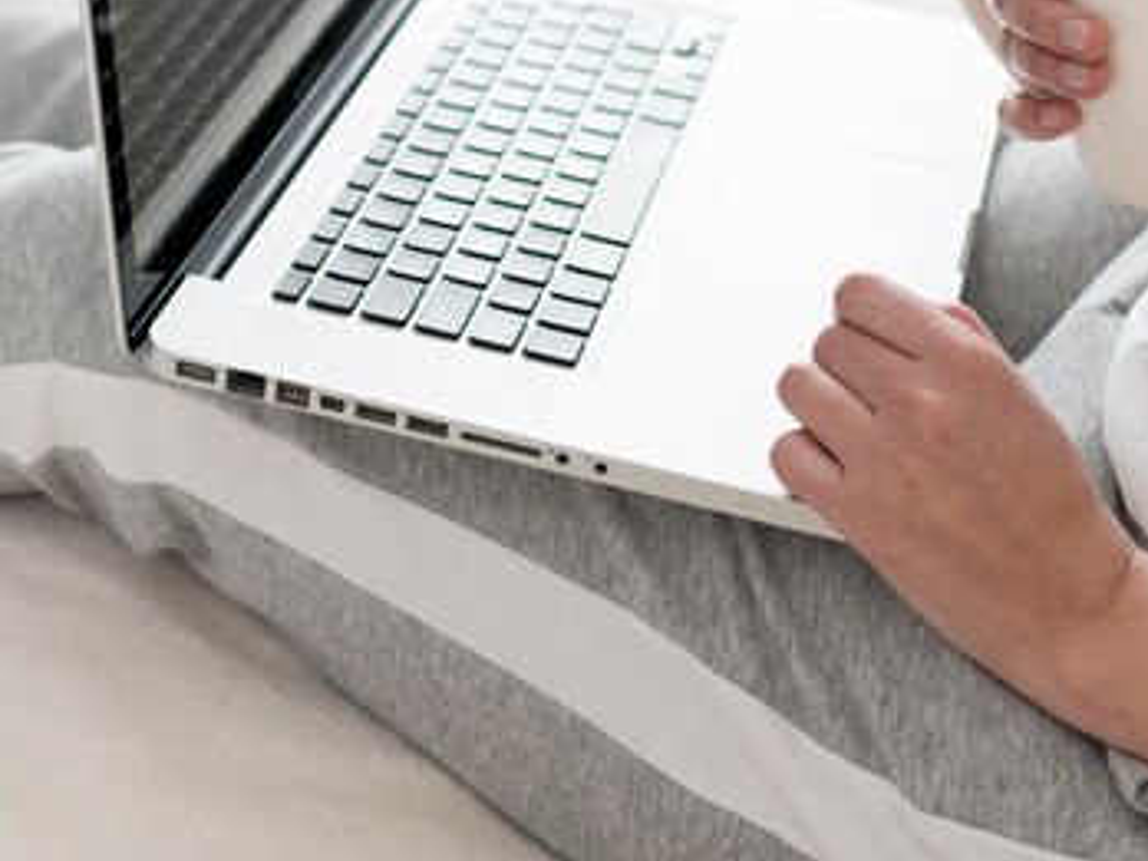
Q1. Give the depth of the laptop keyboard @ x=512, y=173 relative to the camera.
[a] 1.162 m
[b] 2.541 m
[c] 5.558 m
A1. a

